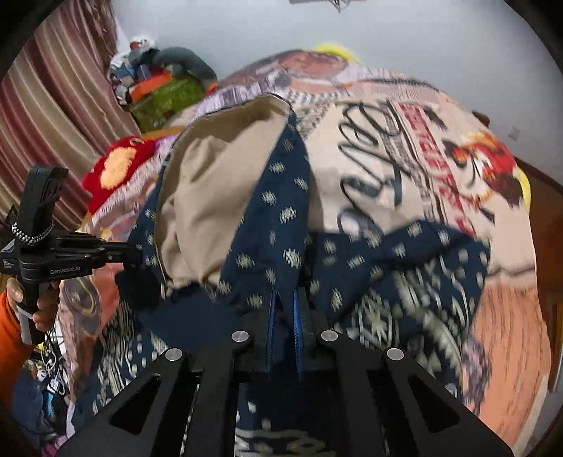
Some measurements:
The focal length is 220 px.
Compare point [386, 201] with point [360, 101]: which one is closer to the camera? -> point [386, 201]
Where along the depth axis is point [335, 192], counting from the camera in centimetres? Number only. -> 22.1
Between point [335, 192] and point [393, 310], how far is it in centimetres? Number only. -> 13.9
